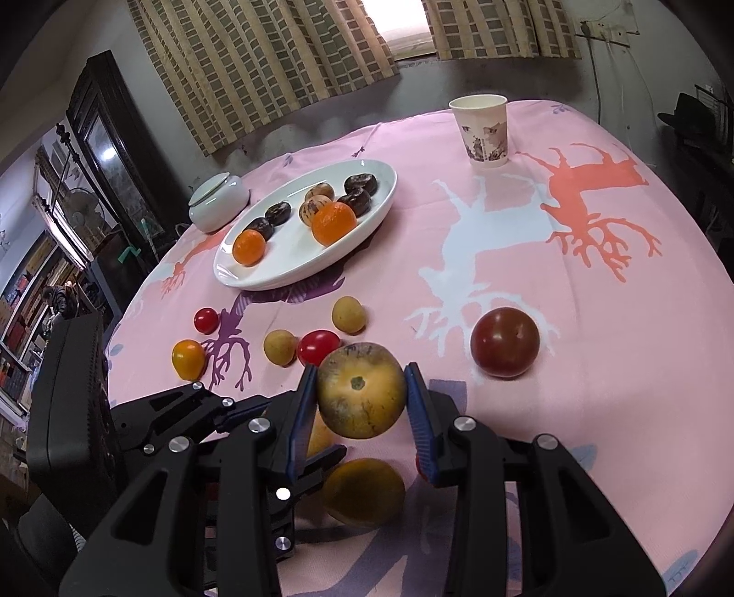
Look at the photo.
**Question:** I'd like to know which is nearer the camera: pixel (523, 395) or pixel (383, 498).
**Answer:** Pixel (383, 498)

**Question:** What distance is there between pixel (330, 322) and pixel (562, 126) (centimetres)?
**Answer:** Around 44.5 cm

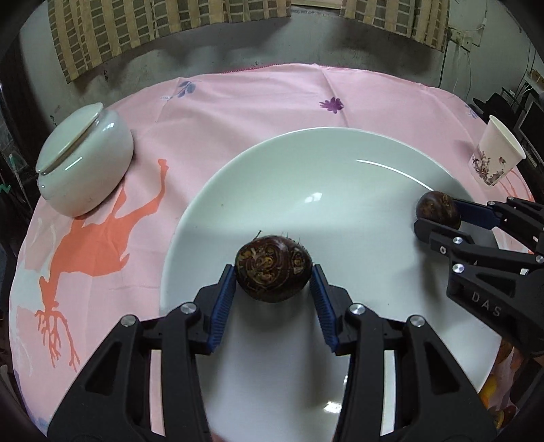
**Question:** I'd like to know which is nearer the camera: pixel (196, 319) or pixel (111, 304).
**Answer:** Pixel (196, 319)

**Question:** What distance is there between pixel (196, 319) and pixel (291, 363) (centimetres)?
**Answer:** Around 6.8 cm

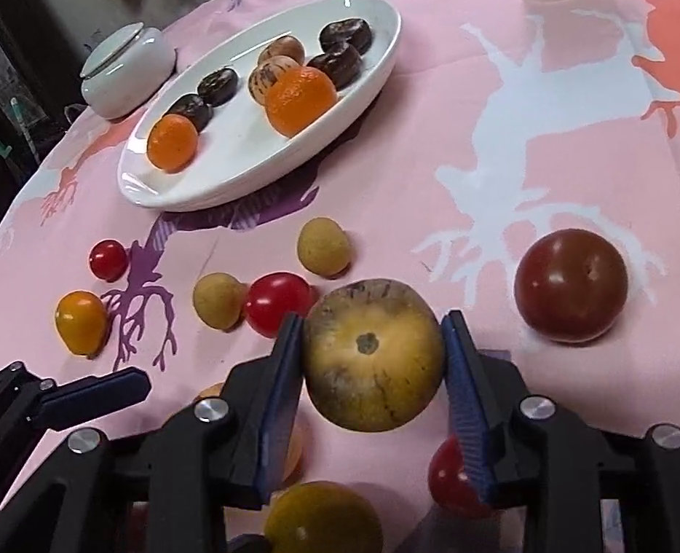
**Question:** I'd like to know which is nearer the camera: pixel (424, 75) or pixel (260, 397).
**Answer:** Pixel (260, 397)

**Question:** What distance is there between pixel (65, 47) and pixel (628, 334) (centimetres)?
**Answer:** Around 176.5 cm

